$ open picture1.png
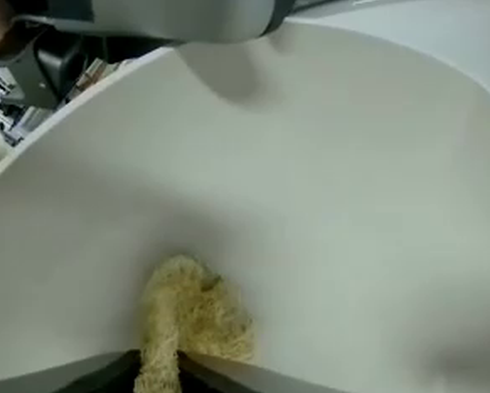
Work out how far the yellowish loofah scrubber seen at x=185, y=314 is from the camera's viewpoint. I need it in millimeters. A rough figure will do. It's 112 mm away.
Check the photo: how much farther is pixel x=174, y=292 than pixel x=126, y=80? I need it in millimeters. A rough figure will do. 31 mm farther.
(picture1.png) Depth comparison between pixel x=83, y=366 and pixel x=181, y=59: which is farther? Pixel x=181, y=59 is farther.
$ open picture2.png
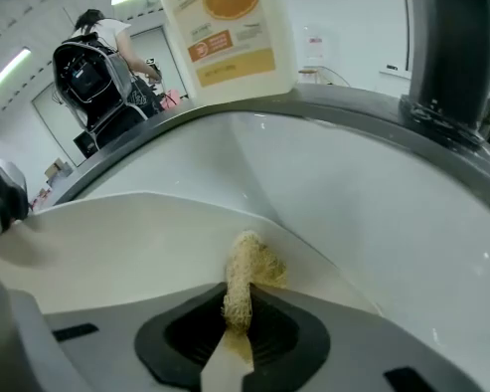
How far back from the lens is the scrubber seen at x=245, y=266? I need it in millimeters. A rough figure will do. The camera is 107 mm from the scrubber seen at x=245, y=266.
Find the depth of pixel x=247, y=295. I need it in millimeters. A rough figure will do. 89 mm.
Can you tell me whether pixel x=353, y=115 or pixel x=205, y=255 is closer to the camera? Pixel x=353, y=115, it seems.
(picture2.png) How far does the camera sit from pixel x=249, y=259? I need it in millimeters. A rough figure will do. I'd say 112 mm.
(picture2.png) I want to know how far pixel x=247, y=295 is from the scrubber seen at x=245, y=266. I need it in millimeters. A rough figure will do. About 22 mm.
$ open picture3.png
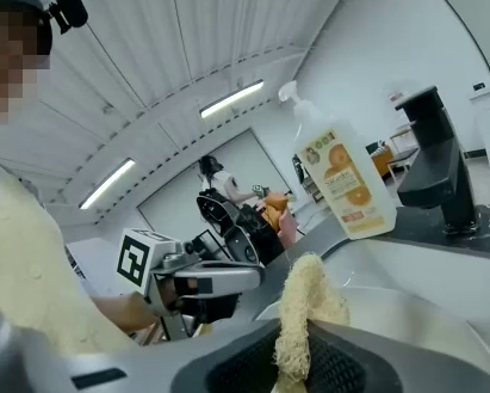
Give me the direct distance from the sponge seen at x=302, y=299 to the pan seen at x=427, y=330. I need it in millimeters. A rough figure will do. Looks like 265 mm.
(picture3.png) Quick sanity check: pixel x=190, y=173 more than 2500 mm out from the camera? yep
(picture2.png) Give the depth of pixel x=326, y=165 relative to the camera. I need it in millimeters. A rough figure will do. Roughly 92 mm.
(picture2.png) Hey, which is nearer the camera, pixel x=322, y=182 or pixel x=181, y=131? It looks like pixel x=322, y=182 is nearer.
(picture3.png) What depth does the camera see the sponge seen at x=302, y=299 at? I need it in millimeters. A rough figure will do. 92 mm.
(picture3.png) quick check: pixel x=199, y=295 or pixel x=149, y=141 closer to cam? Pixel x=199, y=295 sits closer.
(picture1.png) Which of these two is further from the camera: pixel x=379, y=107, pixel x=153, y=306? Pixel x=379, y=107, I'd say.
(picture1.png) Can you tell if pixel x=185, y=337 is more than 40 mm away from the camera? yep
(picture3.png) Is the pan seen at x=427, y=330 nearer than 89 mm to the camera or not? nope
